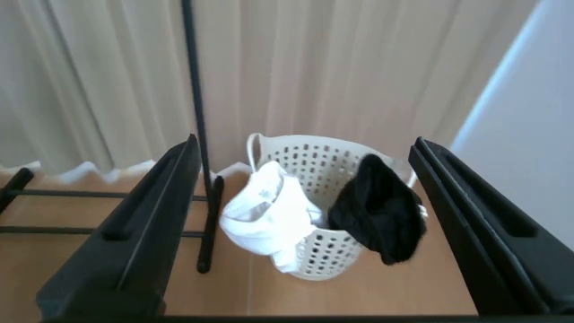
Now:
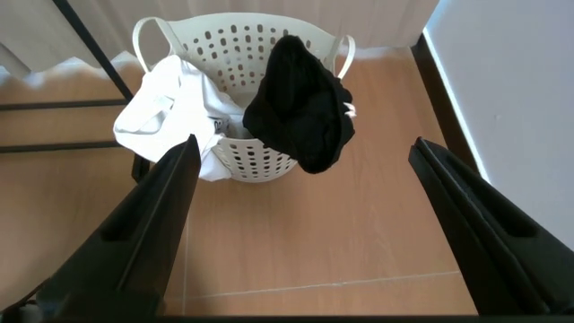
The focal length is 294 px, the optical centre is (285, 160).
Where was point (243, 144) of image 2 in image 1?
[329, 236]
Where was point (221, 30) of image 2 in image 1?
[296, 147]
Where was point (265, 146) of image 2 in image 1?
[346, 239]
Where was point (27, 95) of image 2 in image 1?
[105, 186]
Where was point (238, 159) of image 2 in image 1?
[315, 251]
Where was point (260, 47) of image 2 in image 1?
[323, 162]
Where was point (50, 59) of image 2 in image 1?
[134, 158]
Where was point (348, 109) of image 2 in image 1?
[421, 210]
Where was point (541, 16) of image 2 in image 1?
[544, 154]
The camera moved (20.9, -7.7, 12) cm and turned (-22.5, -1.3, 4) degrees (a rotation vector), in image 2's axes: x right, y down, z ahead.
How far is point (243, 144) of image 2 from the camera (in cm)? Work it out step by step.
Same point in image 1: (329, 236)
Lens distortion: small
With the camera's turn undone = (329, 236) rotated by (22.5, 1.3, -4) degrees = (336, 115)
Parallax in x = 336 - 243 = 93 px
Pixels from centre = 336 - 285 = 51 px
Depth = (focal length * move right - pixels from centre * move ahead) / parallax = (294 * 20.9 - 51 * 12) / 93 = (6144.6 - 612) / 93 = 5532.6 / 93 = 59.5 cm
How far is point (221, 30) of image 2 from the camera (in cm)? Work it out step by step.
Same point in image 1: (296, 147)
Lens distortion: small
With the camera's turn undone = (296, 147) rotated by (22.5, 1.3, -4) degrees = (299, 22)
Parallax in x = 299 - 221 = 78 px
Pixels from centre = 299 - 285 = 14 px
Depth = (focal length * move right - pixels from centre * move ahead) / parallax = (294 * 20.9 - 14 * 12) / 78 = (6144.6 - 168) / 78 = 5976.6 / 78 = 76.6 cm
